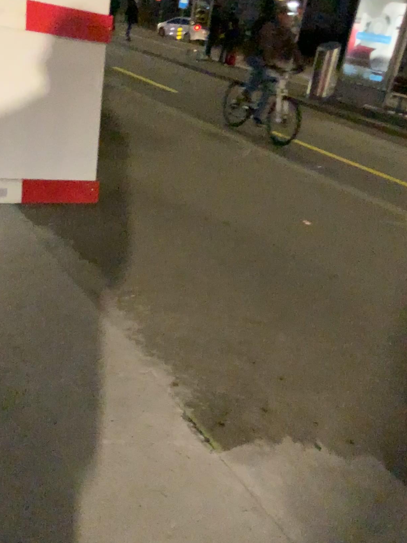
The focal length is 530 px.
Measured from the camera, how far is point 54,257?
8.68 feet

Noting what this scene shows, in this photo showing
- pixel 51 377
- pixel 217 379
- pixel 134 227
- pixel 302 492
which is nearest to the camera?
pixel 302 492

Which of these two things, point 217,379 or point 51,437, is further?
point 217,379

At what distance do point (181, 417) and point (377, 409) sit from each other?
0.77m

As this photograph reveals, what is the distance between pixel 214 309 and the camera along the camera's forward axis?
2.46m

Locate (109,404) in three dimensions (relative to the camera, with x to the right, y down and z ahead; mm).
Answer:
(-302, 427, 1696)

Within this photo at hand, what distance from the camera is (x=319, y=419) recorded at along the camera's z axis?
1.84 meters

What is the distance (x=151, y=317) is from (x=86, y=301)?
287mm

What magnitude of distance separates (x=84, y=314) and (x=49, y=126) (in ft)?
4.87

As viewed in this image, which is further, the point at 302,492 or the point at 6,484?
the point at 302,492

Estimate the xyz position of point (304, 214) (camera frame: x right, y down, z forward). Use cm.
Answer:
(82, -46, 427)

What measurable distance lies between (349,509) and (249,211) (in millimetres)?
2760

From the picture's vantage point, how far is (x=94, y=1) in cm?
298

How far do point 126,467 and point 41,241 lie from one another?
1635 mm

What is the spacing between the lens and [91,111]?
128 inches

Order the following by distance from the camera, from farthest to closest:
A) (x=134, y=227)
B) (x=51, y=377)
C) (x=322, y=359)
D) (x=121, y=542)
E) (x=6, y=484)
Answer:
(x=134, y=227)
(x=322, y=359)
(x=51, y=377)
(x=6, y=484)
(x=121, y=542)

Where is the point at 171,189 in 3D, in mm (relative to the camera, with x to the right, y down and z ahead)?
(-245, -640, 4133)

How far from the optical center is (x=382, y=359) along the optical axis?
233 centimetres

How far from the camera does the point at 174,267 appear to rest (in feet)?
9.21

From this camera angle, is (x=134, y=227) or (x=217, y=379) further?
(x=134, y=227)

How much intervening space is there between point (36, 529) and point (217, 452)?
562 mm

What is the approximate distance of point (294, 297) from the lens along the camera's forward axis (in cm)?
277

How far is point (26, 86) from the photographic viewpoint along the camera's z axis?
2980mm
